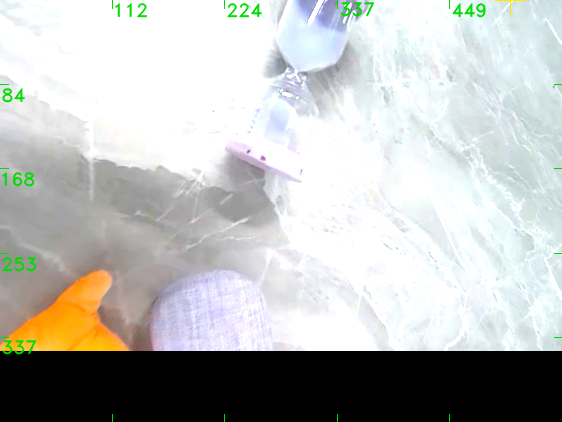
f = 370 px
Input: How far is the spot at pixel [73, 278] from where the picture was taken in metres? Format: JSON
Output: {"result_m": 0.190}
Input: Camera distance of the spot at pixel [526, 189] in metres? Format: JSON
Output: {"result_m": 0.286}
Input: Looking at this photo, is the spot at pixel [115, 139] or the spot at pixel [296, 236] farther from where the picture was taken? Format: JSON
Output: {"result": "spot at pixel [296, 236]"}
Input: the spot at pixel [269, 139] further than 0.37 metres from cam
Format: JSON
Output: {"result": false}
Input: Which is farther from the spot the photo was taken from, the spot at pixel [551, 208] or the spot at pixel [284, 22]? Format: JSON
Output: {"result": "spot at pixel [551, 208]"}
